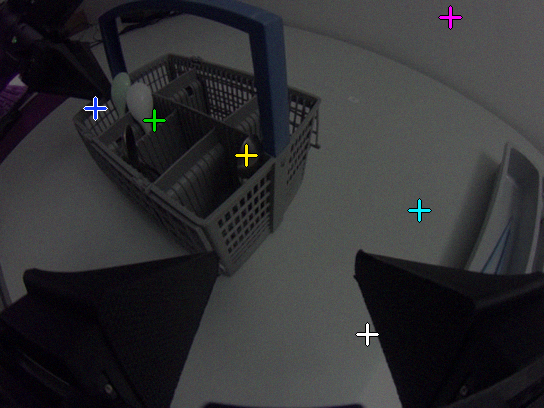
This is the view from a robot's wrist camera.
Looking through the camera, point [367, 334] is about 210 mm away.
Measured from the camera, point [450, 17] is 353 mm away.
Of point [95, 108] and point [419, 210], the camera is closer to point [95, 108].
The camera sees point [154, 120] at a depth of 255 mm.
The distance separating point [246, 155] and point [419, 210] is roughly 238 mm.
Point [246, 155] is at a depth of 160 mm.
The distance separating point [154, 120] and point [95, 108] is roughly 80 mm.
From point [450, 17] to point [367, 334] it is 634 mm.
